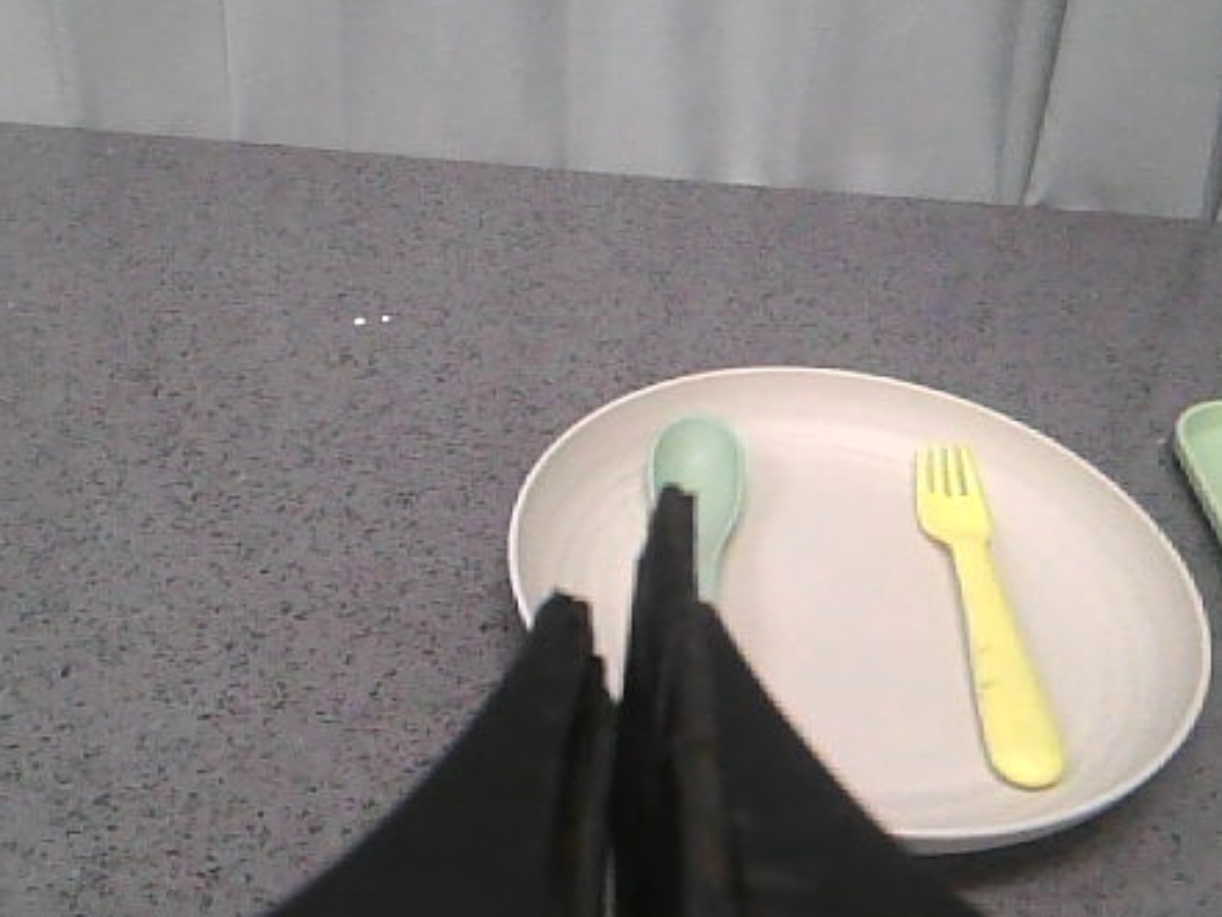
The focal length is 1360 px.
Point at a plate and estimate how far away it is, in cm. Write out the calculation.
Pixel: (840, 602)
Endpoints: (572, 427), (1177, 746)
Size in pixels = √((1177 − 572)² + (746 − 427)²) = 684 px
Actual size ≈ 22.5 cm
Depth = focal length × actual size / size in pixels = 1360 × 22.5 / 684 = 44.7 cm
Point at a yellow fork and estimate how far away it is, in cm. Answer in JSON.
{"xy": [1018, 724], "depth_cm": 41.8}
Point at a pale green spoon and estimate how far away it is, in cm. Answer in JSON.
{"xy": [699, 455], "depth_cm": 50.1}
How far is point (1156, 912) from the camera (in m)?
0.380
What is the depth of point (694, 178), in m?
0.768
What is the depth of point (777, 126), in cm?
75.1
